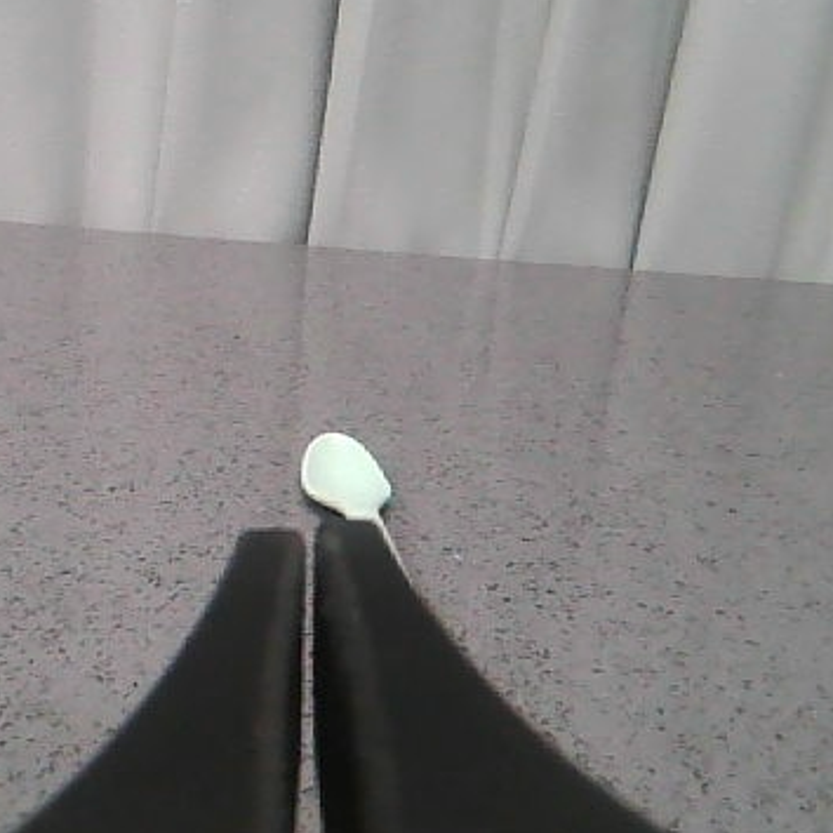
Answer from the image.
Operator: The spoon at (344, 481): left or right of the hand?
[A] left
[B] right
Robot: B
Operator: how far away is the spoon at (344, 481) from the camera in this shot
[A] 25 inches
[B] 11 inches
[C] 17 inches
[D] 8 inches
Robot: C
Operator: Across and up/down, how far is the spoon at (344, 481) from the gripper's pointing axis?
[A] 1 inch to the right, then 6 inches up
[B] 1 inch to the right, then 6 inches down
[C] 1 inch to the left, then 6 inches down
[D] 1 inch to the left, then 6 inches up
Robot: B
